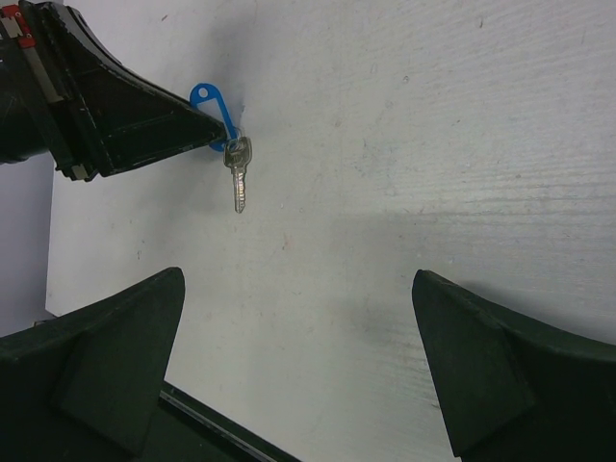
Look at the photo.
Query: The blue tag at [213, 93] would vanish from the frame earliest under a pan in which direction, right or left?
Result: Right.
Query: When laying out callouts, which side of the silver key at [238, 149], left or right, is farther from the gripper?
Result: Left.
